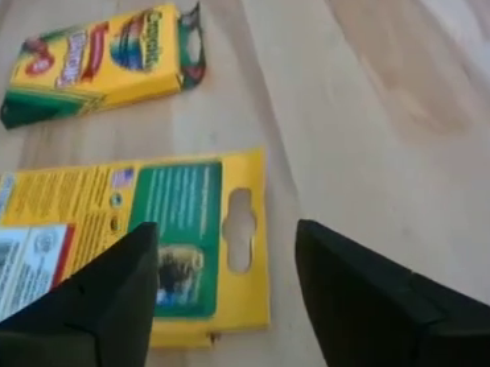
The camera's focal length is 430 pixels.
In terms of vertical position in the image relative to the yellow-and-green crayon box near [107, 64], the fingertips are further down.
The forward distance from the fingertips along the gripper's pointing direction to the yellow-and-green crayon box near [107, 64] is 13.5 centimetres.
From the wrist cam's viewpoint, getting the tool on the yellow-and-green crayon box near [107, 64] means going up.
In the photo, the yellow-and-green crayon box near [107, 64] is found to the left of the gripper.
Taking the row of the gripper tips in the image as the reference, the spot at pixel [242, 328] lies below it.
